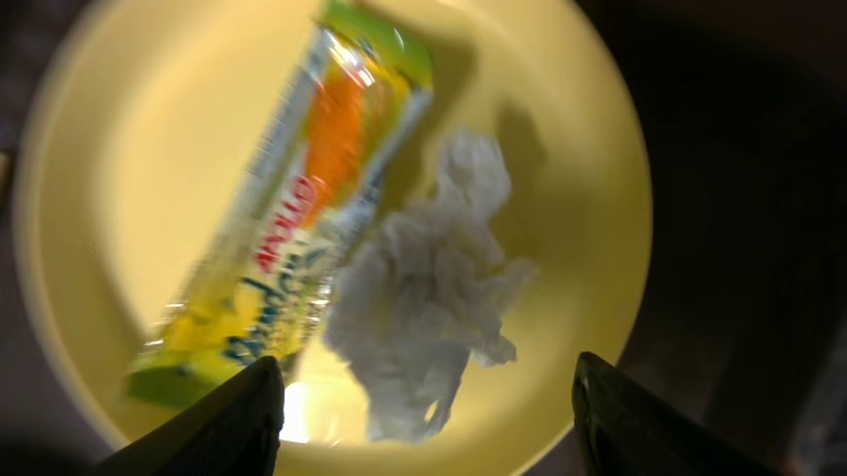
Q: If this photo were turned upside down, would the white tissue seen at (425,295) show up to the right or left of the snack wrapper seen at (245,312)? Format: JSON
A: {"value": "left"}
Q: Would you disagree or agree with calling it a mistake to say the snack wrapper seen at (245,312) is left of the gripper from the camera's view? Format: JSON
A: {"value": "disagree"}
